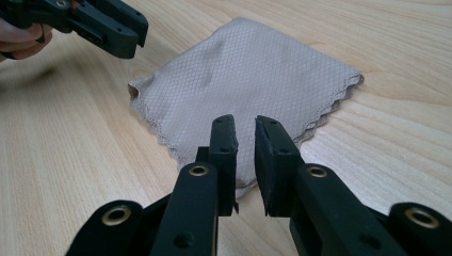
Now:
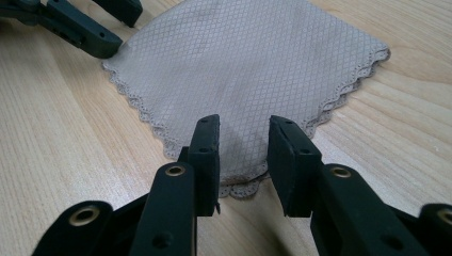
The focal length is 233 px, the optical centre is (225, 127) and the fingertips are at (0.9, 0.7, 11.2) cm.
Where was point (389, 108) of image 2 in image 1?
[364, 124]
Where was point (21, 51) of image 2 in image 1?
[69, 93]
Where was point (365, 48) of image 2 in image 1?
[340, 76]
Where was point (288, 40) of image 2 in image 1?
[278, 71]
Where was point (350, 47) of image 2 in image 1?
[328, 75]
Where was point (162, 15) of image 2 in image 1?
[177, 56]
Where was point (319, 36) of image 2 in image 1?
[303, 68]
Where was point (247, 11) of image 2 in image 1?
[245, 50]
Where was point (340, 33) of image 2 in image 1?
[320, 64]
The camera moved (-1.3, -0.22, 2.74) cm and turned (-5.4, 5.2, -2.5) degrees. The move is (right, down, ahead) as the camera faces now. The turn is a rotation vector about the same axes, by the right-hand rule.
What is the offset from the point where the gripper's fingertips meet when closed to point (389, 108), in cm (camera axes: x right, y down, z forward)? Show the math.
In image 1: (364, 124)
Lens distortion: small
Corrected for the turn = (364, 124) rotated by (5.4, -5.2, 2.5) degrees = (338, 108)
Shift in x = 338 - 389 = -51 px
Pixels from centre = 338 - 225 = 113 px
Depth = (focal length * move right - pixels from centre * move ahead) / shift = (233 * (-1.3) - 113 * 2.74) / (-51) = (-302.9 - 309.62) / (-51) = -612.52 / (-51) = 12.0 cm
Right of the camera ~ 8.6 cm
Down from the camera ~ -1.0 cm
From the fingertips = (right, down, depth) - fingertips = (8.6, -1.0, 12.0) - (0.9, 0.7, 11.2) = (7.7, -1.7, 0.8) cm
Between the fingers? no
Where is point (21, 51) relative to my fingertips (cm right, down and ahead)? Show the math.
In image 1: (69, 93)
Lens distortion: small, but there's too little parallax to triangulate reliably
Estimated depth ~ 17.5 cm
Right of the camera ~ -15.5 cm
Down from the camera ~ -5.8 cm
From the fingertips = (right, down, depth) - fingertips = (-15.5, -5.8, 17.5) - (0.9, 0.7, 11.2) = (-16.4, -6.5, 6.3) cm
Between the fingers? no
